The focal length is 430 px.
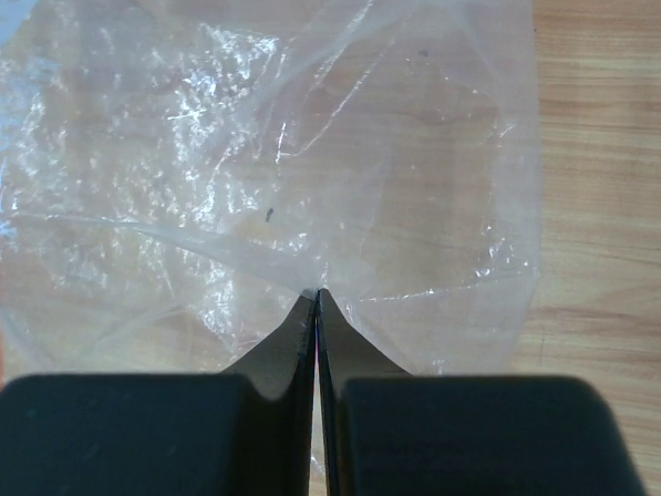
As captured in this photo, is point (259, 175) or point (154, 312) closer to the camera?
point (259, 175)

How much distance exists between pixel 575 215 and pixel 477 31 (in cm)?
9.5

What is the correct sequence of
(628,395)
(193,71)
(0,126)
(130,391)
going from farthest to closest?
(0,126)
(193,71)
(628,395)
(130,391)

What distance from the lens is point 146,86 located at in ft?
0.796

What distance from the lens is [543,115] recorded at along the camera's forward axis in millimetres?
194

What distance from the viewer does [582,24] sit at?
0.187m

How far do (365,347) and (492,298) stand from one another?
0.438 ft

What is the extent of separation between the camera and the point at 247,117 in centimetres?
22.9

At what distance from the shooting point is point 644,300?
19.1cm

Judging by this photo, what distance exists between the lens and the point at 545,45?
19.1cm

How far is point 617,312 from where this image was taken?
194mm

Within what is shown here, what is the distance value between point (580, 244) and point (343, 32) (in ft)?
0.496

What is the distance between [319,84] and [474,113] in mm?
78

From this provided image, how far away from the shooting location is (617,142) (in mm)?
188

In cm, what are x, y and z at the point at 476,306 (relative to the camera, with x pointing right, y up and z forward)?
(7.0, -2.8, 20.8)

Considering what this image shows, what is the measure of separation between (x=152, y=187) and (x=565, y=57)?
22.2 cm

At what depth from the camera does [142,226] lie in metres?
0.251

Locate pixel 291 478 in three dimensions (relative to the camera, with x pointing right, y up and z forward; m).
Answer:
(-0.006, -0.036, 0.066)

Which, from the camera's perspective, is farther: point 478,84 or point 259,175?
point 259,175

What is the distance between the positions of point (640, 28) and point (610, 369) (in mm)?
149

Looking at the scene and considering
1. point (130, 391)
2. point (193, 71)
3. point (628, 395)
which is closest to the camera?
point (130, 391)

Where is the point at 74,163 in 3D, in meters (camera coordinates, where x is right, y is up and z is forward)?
(-0.159, 0.053, 0.260)

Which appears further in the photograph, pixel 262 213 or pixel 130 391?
pixel 262 213
